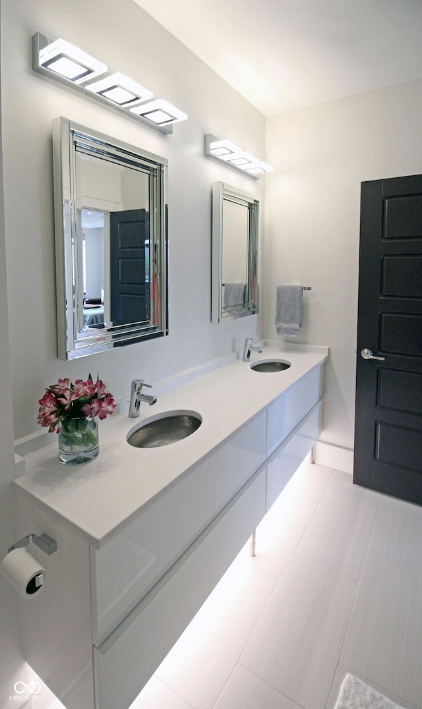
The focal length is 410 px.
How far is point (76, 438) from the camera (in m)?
1.281
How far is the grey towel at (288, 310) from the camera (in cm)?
289.5
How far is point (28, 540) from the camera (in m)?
1.134
